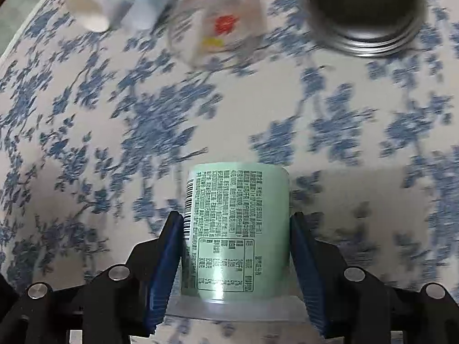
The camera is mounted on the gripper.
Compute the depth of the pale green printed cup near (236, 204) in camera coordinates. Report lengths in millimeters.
around 107 millimeters
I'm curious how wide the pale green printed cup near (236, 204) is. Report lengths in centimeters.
around 4.2 centimeters
